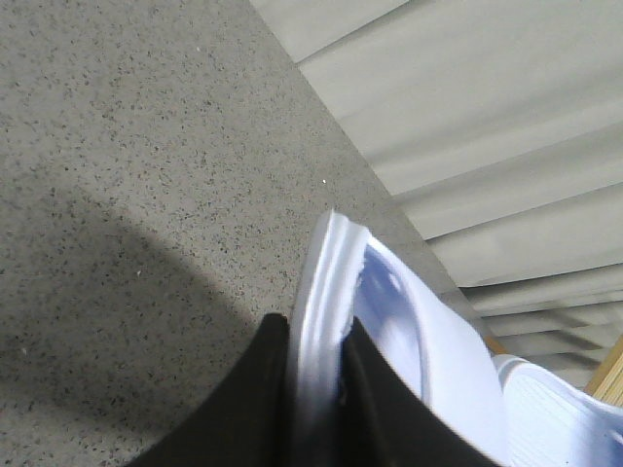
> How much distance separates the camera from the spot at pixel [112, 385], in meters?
Roughly 0.253m from the viewpoint.
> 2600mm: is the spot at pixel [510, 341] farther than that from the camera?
no
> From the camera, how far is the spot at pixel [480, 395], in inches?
It's about 5.5in away.
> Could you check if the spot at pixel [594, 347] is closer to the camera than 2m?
yes
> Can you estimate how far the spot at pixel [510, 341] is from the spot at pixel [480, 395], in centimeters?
106.2cm
